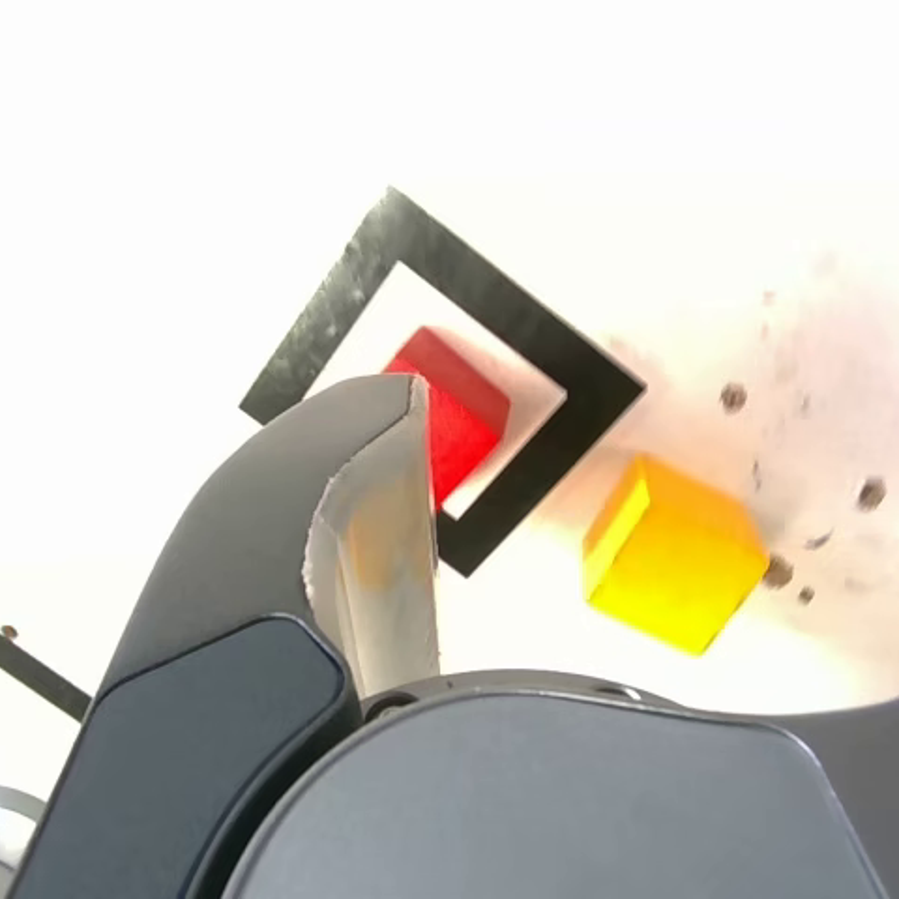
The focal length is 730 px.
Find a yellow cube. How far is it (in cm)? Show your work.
Pixel: (673, 547)
Edge pixels: (596, 519), (747, 594)
Size in the image = sqrt((747 - 596)^2 + (594 - 519)^2) = 169 px
Real size: about 5.2 cm
Distance from the camera = focal length * real size / size in the image = 730 * 5.2 / 169 = 22.5 cm
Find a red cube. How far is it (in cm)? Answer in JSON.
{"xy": [469, 407], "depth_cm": 21.0}
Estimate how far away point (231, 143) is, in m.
0.233
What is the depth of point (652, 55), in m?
0.202
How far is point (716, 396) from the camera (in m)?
0.233
